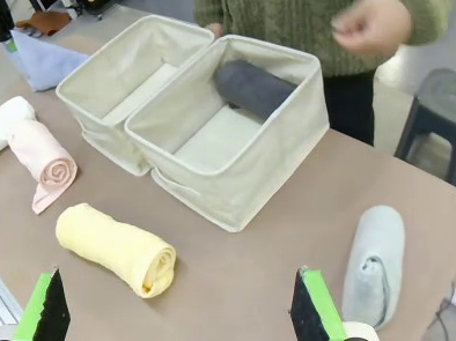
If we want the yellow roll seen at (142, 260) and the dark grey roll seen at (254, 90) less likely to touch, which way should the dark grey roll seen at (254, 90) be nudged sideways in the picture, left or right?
right

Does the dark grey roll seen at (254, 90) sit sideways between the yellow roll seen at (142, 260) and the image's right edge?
yes

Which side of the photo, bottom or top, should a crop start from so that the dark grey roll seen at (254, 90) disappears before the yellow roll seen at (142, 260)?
top

